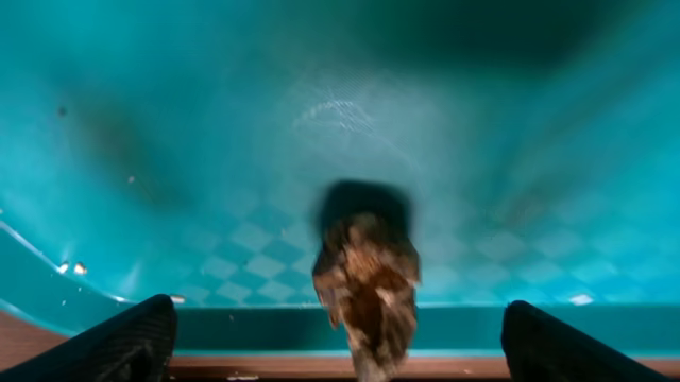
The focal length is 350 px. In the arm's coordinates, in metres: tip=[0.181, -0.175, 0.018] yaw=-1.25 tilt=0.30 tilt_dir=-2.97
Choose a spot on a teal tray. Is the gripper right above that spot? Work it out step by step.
Teal tray: pixel (192, 110)
Where the gripper would land: (338, 292)
Offset right in the picture: about -0.036 m
Offset up in the picture: about 0.048 m
Picture right, in the arm's axes = (cos(yaw), sin(yaw)) = (cos(-1.25), sin(-1.25)) = (0.315, -0.949)
Picture up, in the arm's axes = (-sin(yaw), cos(yaw)) = (0.949, 0.315)
Move = offset right * picture right + offset up * picture up = -0.036 * (0.315, -0.949) + 0.048 * (0.949, 0.315) = (0.034, 0.049) m
Goal = tip + move = (0.181, -0.175) + (0.034, 0.049) = (0.215, -0.126) m
Distance to move = sqrt(0.034^2 + 0.049^2) = 0.060 m
Lined up (within 0.02 m)? 0.060 >= 0.02, so no
